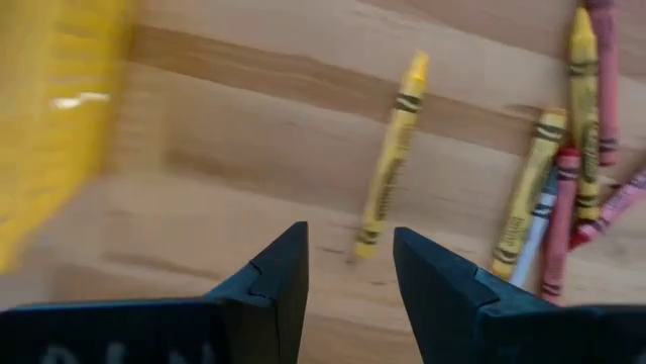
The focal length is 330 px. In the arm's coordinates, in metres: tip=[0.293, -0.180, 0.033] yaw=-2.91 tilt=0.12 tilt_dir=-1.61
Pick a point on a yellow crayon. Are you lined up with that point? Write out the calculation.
Yellow crayon: at (394, 156)
Where the gripper would land: (348, 199)
Error right in the picture ≈ 0.020 m
Error up in the picture ≈ 0.020 m
Picture right, in the arm's axes = (cos(yaw), sin(yaw)) = (cos(-2.91), sin(-2.91)) = (-0.973, -0.230)
Picture up, in the arm's axes = (-sin(yaw), cos(yaw)) = (0.230, -0.973)
Move = error right × picture right + error up × picture up = 0.020 × (-0.973, -0.230) + 0.020 × (0.230, -0.973) = (-0.015, -0.024) m
Goal = tip + move = (0.293, -0.180) + (-0.015, -0.024) = (0.278, -0.204) m
Distance to move = √((-0.015)² + (-0.024)²) = 0.028 m
Lined up (within 0.02 m)? 0.028 ≥ 0.02, so no
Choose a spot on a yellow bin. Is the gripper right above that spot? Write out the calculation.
Yellow bin: at (64, 35)
Where the gripper would land: (348, 199)
Error right in the picture ≈ -0.109 m
Error up in the picture ≈ 0.068 m
Picture right, in the arm's axes = (cos(yaw), sin(yaw)) = (cos(-2.91), sin(-2.91)) = (-0.973, -0.230)
Picture up, in the arm's axes = (-sin(yaw), cos(yaw)) = (0.230, -0.973)
Move = error right × picture right + error up × picture up = -0.109 × (-0.973, -0.230) + 0.068 × (0.230, -0.973) = (0.122, -0.041) m
Goal = tip + move = (0.293, -0.180) + (0.122, -0.041) = (0.415, -0.221) m
Distance to move = √(0.122² + (-0.041)²) = 0.129 m
Lined up (within 0.02 m)? 0.129 ≥ 0.02, so no
